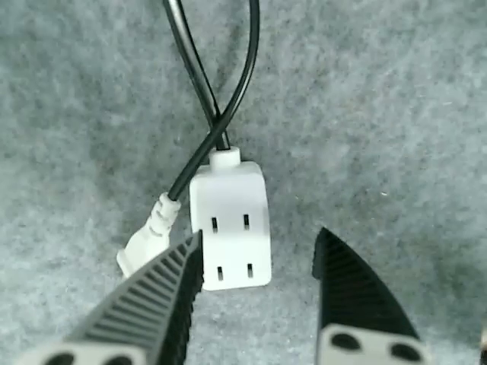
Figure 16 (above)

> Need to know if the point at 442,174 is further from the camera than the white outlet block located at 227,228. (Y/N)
Y
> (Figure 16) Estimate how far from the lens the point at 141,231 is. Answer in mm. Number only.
147
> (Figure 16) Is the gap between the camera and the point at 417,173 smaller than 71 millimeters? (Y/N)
N
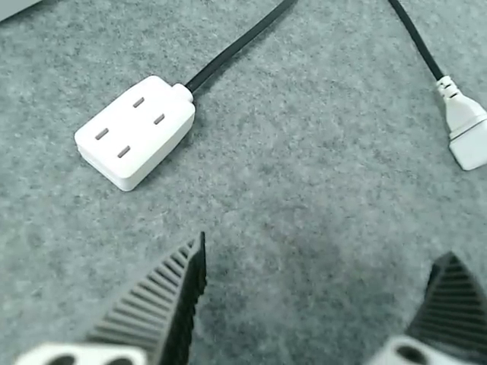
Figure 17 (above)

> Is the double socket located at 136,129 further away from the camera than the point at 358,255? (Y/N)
N
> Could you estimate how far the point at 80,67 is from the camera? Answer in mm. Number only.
145
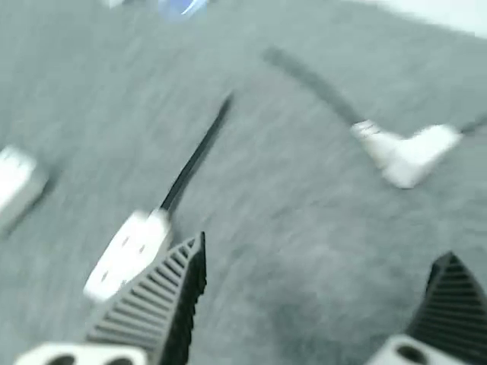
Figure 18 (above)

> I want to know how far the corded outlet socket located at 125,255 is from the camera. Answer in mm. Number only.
190
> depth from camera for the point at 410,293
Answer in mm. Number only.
200
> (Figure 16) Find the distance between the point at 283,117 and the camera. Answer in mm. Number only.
142
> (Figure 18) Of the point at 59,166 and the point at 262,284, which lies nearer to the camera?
point at 262,284
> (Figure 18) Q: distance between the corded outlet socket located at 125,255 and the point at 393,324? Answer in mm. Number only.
153
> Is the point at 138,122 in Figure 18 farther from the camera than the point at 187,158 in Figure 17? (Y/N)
Y
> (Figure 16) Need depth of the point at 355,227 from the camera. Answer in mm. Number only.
166
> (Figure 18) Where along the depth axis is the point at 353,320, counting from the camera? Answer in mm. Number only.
193
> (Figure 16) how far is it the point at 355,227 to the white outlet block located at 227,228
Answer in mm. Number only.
68
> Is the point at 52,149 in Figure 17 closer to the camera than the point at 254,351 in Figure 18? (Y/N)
Y
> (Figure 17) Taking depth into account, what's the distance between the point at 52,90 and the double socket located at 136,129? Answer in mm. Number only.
41
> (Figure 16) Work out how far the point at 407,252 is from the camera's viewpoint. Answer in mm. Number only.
175
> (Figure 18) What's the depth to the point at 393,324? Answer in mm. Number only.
192
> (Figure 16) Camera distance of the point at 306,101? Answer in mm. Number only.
140
